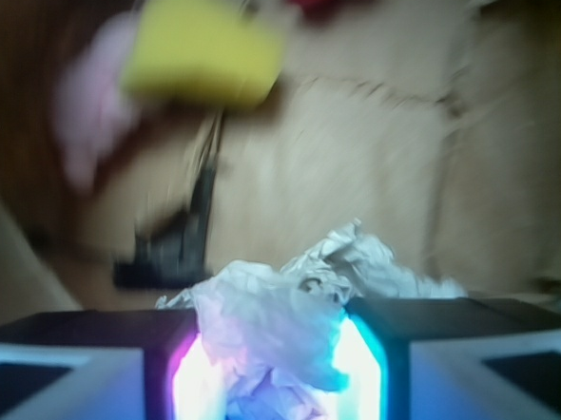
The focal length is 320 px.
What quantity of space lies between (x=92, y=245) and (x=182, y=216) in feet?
0.170

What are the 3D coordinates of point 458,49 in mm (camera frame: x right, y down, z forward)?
(82, -73, 142)

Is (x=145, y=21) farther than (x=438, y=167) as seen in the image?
No

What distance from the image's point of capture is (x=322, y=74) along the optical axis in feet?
0.477

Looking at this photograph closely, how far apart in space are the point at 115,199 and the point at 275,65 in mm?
96

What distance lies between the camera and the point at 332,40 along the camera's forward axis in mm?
147

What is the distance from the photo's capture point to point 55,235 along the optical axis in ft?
0.477

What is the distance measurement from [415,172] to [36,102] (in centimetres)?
18.4

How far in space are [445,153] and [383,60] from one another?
1.99 inches

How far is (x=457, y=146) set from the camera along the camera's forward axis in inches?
5.45

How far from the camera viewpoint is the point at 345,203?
5.53 inches

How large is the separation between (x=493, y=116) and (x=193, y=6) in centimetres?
13.2

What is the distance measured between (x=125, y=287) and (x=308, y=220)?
0.299ft

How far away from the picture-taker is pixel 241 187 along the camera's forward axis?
0.472 feet

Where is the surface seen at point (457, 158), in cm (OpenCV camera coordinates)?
(7.8, -2.3, 13.8)

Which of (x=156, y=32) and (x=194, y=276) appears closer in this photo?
(x=156, y=32)

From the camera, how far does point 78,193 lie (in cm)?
14.7

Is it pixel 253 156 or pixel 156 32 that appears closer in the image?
pixel 156 32

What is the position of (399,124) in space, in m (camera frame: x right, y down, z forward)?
(0.053, -0.038, 0.141)

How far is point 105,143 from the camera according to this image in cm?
13.1

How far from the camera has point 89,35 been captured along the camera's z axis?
0.153 meters
